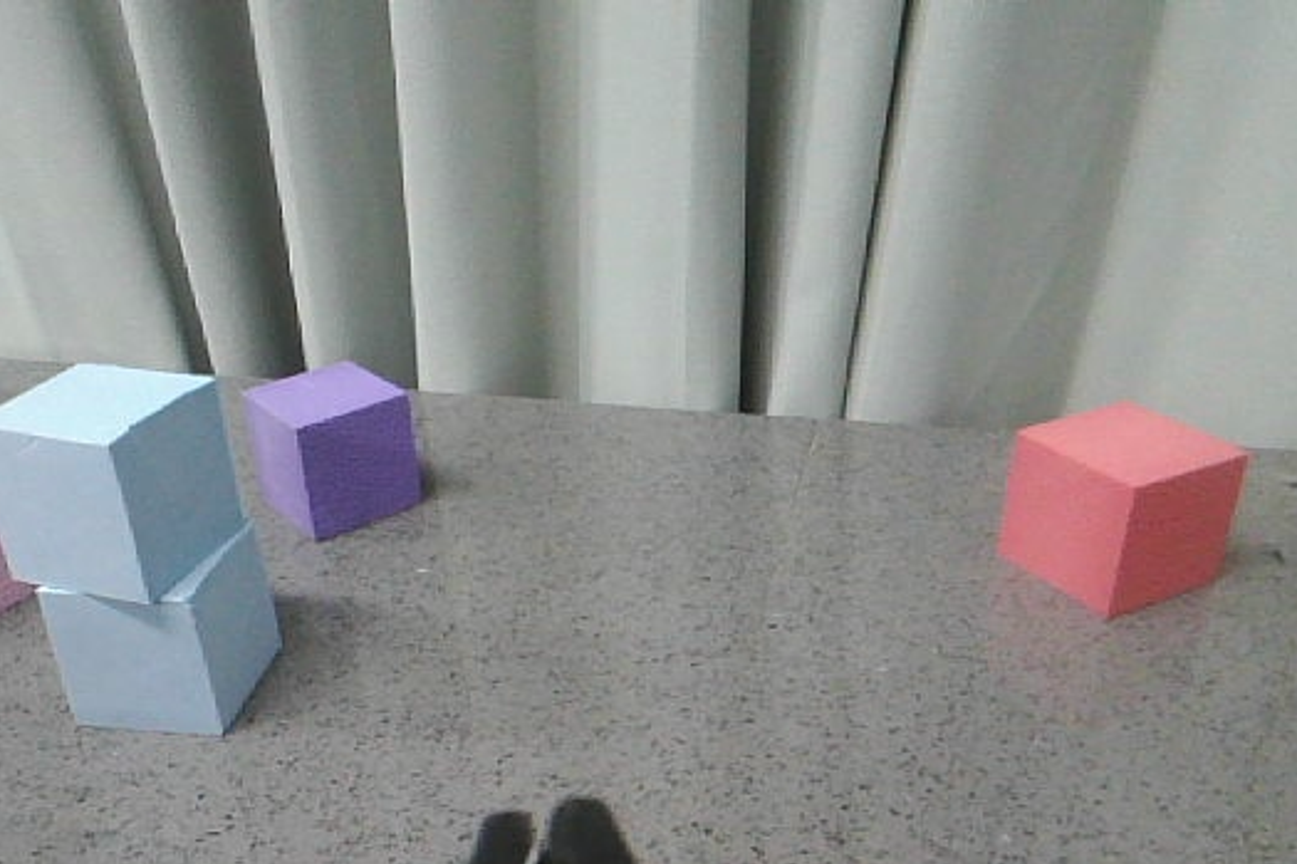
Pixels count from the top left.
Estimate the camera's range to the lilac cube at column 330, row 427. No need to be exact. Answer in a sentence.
Looking through the camera, the lilac cube at column 330, row 427 is about 56 cm away.
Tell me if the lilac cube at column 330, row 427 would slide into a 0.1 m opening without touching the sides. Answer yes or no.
yes
